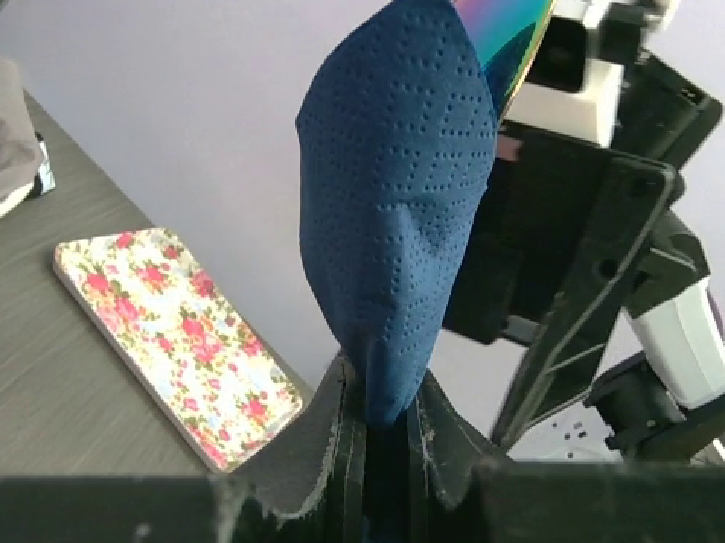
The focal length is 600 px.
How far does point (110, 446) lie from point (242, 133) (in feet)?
1.44

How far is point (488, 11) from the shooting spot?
0.356ft

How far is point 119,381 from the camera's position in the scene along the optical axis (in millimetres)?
588

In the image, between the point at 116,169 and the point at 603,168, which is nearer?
the point at 603,168

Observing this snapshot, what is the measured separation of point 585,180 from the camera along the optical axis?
232 millimetres

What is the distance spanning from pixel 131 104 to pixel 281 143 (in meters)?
0.20

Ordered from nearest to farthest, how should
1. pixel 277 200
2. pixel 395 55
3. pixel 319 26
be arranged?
pixel 395 55, pixel 319 26, pixel 277 200

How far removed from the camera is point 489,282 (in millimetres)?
264

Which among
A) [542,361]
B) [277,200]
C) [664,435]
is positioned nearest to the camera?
[542,361]

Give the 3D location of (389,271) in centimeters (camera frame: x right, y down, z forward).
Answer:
(0.5, 0.0, 10.0)

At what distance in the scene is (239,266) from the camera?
868 millimetres

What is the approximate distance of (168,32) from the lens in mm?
777

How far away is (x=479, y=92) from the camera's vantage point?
9.2 centimetres

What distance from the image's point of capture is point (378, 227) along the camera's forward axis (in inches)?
3.89

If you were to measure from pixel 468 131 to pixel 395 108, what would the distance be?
12 millimetres

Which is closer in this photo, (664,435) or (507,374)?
(664,435)

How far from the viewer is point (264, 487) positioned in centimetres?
7.3

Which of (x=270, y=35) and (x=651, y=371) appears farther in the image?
(x=270, y=35)

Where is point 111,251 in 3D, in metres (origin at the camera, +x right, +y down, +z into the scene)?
(-0.283, -0.022, 0.695)

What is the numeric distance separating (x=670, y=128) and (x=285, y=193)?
0.60 metres

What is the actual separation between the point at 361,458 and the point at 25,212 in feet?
2.12

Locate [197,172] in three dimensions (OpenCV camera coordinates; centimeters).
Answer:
(-22.2, -13.3, 83.0)

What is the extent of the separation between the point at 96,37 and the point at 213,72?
15.6cm
